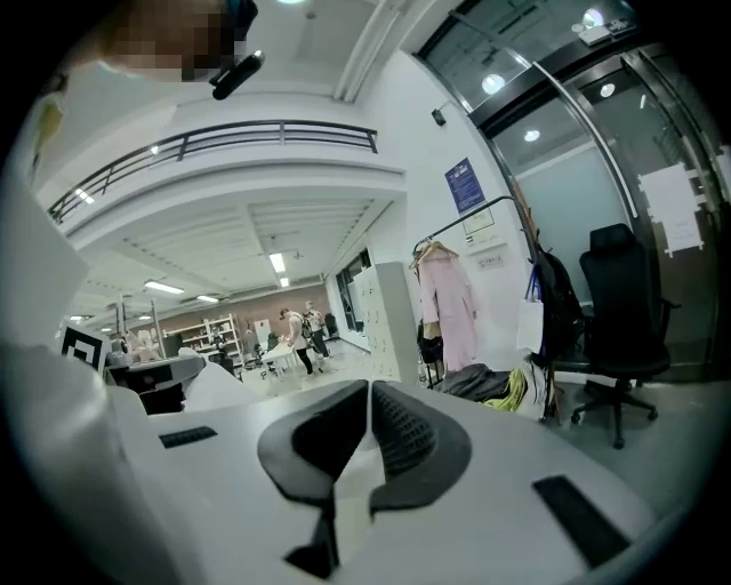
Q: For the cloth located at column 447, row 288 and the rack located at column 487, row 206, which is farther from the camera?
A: cloth
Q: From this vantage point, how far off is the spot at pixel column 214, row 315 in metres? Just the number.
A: 4.42
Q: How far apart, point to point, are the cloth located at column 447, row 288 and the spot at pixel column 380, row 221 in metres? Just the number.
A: 1.90
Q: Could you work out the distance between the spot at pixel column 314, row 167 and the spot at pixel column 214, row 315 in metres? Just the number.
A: 5.61
